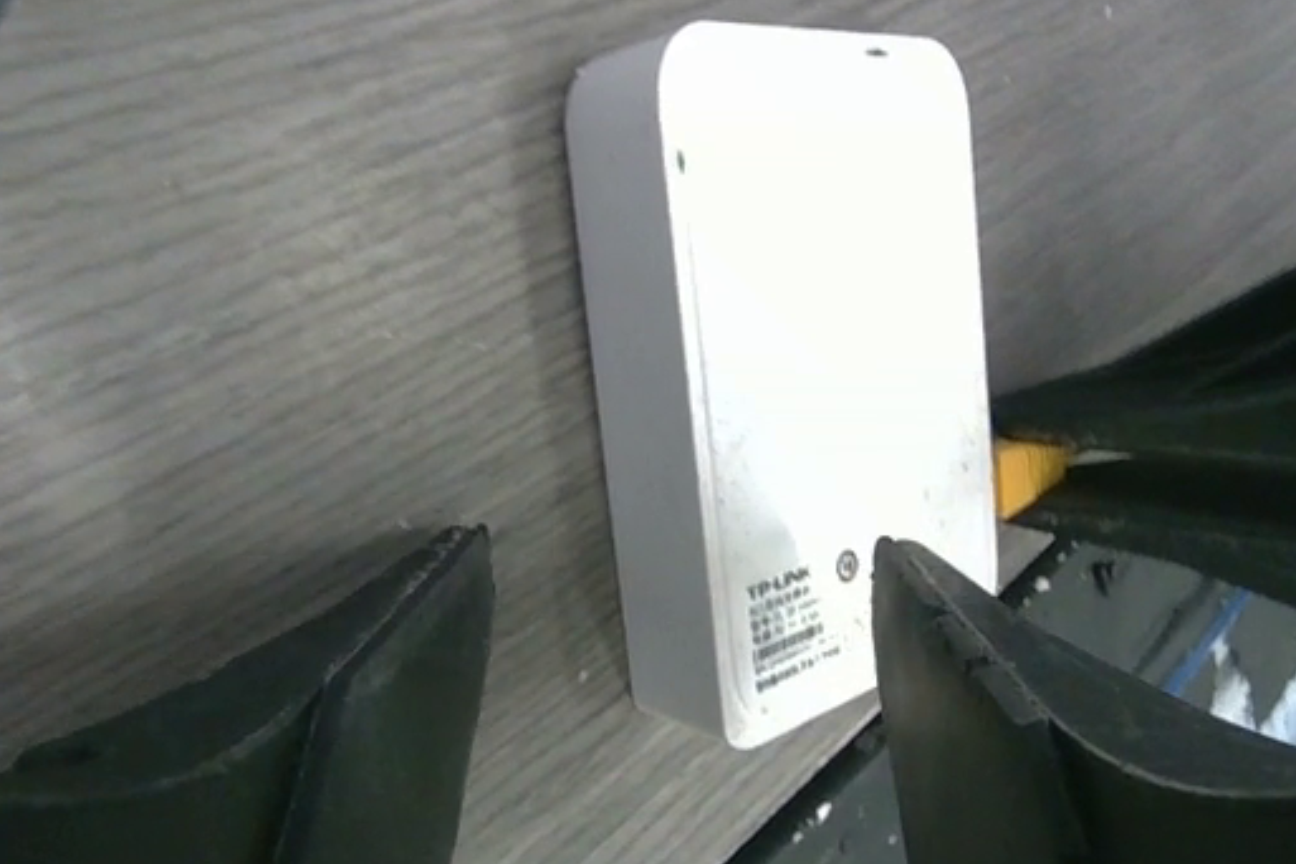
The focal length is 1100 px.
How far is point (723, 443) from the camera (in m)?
0.153
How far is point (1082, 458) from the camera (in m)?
0.230
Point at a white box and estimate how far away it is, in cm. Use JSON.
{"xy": [764, 137], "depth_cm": 15.3}
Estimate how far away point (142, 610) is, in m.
0.124
